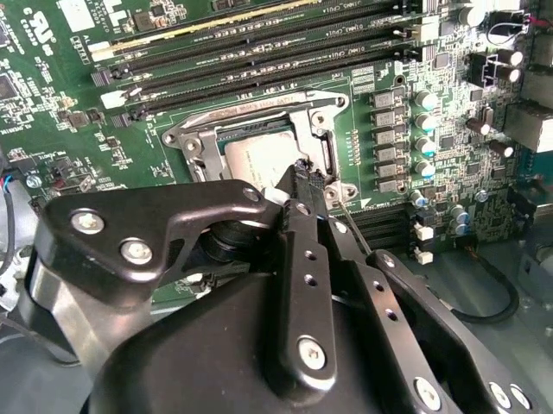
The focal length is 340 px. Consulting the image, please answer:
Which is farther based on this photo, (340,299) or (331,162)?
(331,162)

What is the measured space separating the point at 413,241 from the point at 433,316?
0.12 meters

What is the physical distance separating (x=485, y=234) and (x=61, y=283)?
247mm

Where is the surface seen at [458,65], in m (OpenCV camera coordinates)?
(0.094, -0.072, 0.174)

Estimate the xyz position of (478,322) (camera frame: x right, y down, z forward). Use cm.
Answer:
(11.3, 6.5, 18.8)

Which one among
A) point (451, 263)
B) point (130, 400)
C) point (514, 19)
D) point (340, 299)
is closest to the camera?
point (130, 400)

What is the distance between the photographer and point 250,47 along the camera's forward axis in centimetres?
16.5

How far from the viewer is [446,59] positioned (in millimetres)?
172

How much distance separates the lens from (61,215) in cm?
6.8

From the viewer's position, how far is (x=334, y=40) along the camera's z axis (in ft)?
0.54

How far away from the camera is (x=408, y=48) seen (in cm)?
16.4

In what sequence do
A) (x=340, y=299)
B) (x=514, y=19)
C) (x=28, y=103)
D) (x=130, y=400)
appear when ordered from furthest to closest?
(x=28, y=103)
(x=514, y=19)
(x=340, y=299)
(x=130, y=400)

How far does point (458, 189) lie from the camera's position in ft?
0.69

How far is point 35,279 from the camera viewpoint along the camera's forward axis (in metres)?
0.07

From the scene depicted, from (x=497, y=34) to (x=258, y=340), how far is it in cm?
17.8

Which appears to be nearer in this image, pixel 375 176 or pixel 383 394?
pixel 383 394

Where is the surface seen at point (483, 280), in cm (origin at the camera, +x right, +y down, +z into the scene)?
(13.0, 4.7, 21.2)

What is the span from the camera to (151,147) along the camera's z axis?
0.627 ft

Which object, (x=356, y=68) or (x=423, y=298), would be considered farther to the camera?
(x=356, y=68)

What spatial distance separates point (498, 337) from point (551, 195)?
0.09 meters

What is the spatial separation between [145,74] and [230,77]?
0.136 ft

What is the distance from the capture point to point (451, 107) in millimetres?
185

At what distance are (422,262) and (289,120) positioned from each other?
0.12m
